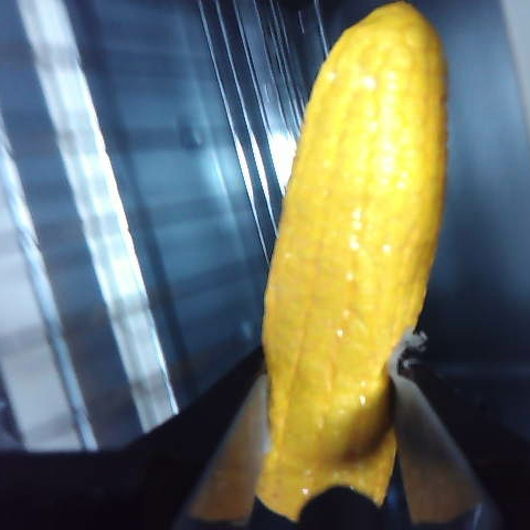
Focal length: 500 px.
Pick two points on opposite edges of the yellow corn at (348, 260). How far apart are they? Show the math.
Actual size: about 3.6 cm
Edges: (276, 246), (427, 276)
Apparent size = sqrt((427 - 276)^2 + (276 - 246)^2) = 154 px
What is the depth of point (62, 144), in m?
0.205
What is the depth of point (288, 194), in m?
0.115
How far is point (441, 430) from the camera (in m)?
0.089
